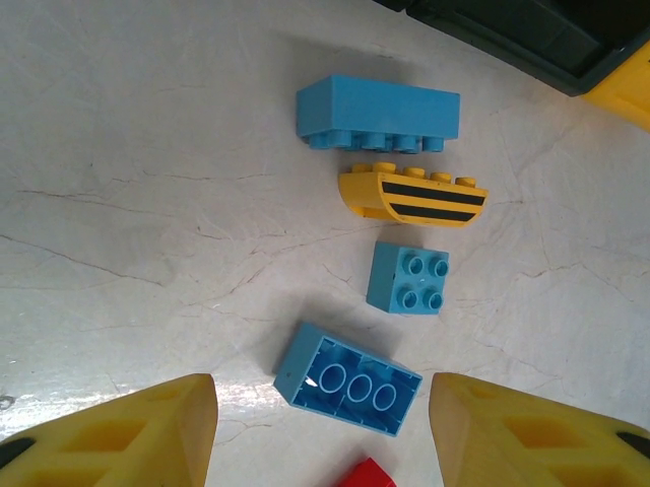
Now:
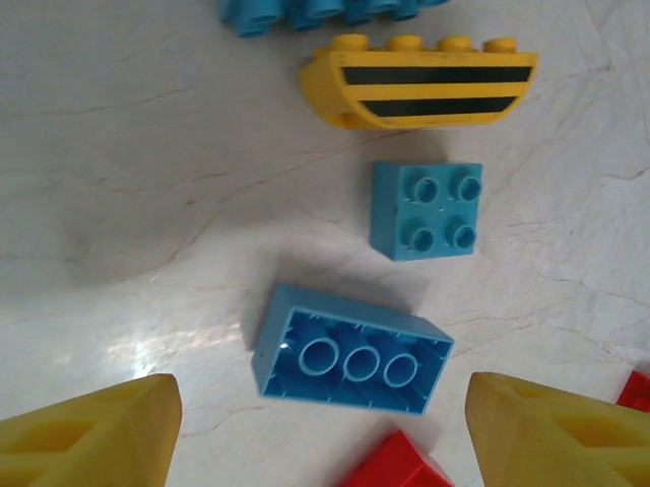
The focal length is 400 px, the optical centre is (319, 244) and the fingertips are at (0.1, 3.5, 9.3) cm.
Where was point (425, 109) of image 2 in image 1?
[424, 213]
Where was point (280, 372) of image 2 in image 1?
[305, 387]
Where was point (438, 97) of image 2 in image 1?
[432, 208]
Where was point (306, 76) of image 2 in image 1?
[346, 180]
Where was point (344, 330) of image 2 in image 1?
[348, 361]
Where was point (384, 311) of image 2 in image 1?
[373, 352]
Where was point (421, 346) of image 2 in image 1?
[397, 382]
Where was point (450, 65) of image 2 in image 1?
[441, 189]
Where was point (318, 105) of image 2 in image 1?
[349, 198]
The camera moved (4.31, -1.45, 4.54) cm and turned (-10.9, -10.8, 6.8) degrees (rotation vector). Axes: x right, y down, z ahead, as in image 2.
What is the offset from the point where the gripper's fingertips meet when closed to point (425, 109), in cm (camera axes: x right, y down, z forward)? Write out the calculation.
In image 1: (424, 213)
Lens distortion: small
Without the rotation = (424, 213) rotated by (10.9, 10.8, -6.8) degrees = (506, 110)
Parallax in x = 506 − 425 = 81 px
Pixels from centre = 506 − 319 = 187 px
Depth = (focal length × move right − pixels from centre × move ahead) / parallax = (400 × 4.31 − 187 × 4.54) / 81 = (1724 − 848.98) / 81 = 875.02 / 81 = 10.8 cm
Right of the camera = (x − centre x) × depth / focal length = (425 − 319) × 10.8 / 400 = 2.9 cm
Down from the camera = (y − centre y) × depth / focal length = (109 − 244) × 10.8 / 400 = -3.6 cm
From the fingertips = (right, down, depth) − fingertips = (2.9, -3.6, 10.8) − (0.1, 3.5, 9.3) = (2.8, -7.1, 1.5) cm
Would the fingertips close on that exact spot? no
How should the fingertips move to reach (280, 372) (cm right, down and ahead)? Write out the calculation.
In image 1: (305, 387)
Lens distortion: small
Without the rotation = (305, 387) rotated by (10.9, 10.8, -6.8) degrees = (392, 303)
Parallax in x = 392 − 280 = 112 px
Pixels from centre = 392 − 319 = 73 px
Depth = (focal length × move right − pixels from centre × move ahead) / parallax = (400 × 4.31 − 73 × 4.54) / 112 = (1724 − 331.42) / 112 = 1392.58 / 112 = 12.4 cm
Right of the camera = (x − centre x) × depth / focal length = (280 − 319) × 12.4 / 400 = -1.2 cm
Down from the camera = (y − centre y) × depth / focal length = (372 − 244) × 12.4 / 400 = 4.0 cm
From the fingertips = (right, down, depth) − fingertips = (-1.2, 4.0, 12.4) − (0.1, 3.5, 9.3) = (-1.3, 0.5, 3.1) cm
Would the fingertips close on that exact spot? no
